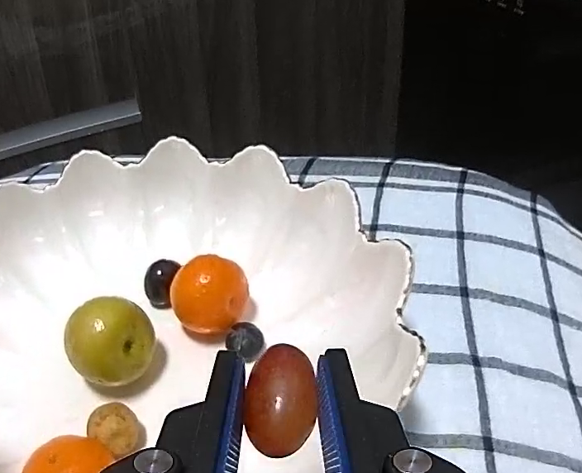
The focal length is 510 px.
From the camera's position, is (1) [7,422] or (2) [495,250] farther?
(2) [495,250]

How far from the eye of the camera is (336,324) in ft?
0.89

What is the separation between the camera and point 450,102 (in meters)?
0.68

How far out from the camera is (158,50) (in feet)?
2.12

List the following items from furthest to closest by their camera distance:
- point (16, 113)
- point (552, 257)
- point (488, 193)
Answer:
point (16, 113) → point (488, 193) → point (552, 257)

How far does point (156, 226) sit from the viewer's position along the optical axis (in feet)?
1.09

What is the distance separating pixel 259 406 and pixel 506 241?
11.07 inches

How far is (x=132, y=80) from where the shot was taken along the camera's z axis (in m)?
0.66

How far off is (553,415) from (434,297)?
108 millimetres

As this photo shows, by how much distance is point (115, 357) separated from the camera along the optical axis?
239mm

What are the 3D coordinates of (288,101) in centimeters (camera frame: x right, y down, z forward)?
(-0.3, -21.0, 77.4)

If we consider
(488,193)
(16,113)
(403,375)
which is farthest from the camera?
(16,113)

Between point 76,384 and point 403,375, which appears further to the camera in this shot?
point 76,384

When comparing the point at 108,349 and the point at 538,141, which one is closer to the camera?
the point at 108,349

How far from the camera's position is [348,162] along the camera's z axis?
42.4 cm

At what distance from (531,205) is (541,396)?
179 millimetres

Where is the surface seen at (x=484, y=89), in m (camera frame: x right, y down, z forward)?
(0.249, -0.187, 0.603)

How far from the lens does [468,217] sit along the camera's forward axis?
0.37 m

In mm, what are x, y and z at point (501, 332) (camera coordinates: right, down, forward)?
(126, 58, 284)

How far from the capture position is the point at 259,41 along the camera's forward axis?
694 mm

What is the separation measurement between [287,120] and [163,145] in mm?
482

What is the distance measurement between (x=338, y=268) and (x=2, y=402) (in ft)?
0.68

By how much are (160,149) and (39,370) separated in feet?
0.54
